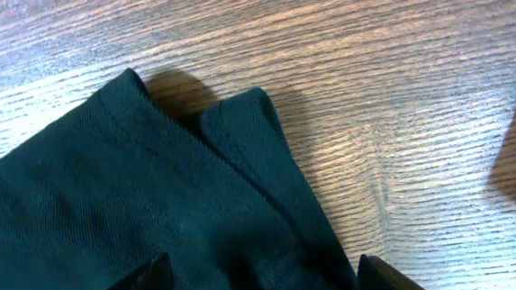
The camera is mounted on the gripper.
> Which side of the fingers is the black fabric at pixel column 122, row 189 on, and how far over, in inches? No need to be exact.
Left by 2 in
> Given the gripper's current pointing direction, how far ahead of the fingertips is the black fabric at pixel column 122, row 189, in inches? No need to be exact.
About 1 in
